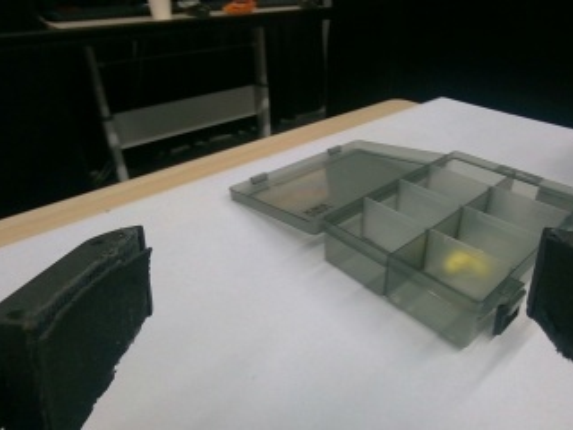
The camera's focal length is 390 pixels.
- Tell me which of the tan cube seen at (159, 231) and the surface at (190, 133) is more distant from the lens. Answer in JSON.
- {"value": null}
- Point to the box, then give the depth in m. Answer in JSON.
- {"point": [452, 242], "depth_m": 0.27}
